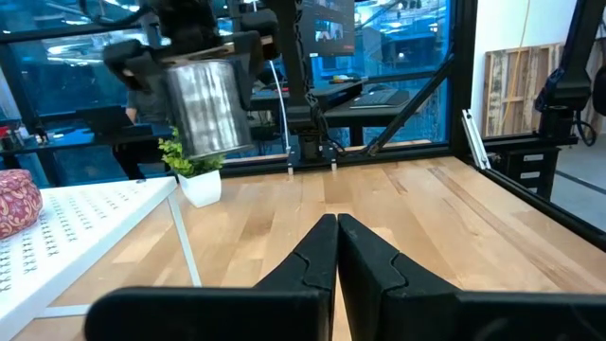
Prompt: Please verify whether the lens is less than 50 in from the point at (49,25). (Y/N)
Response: N

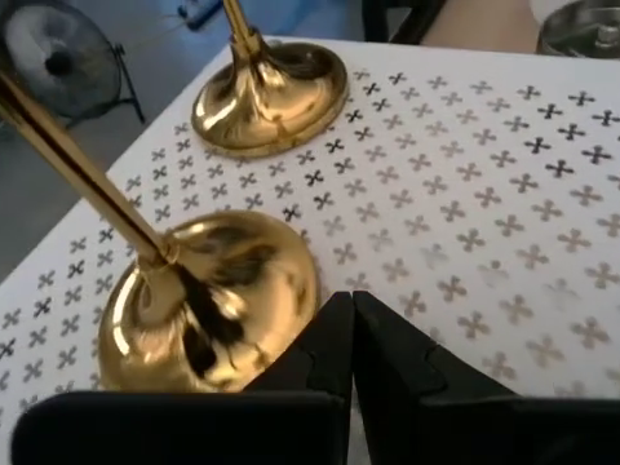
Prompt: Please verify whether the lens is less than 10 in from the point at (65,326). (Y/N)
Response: Y

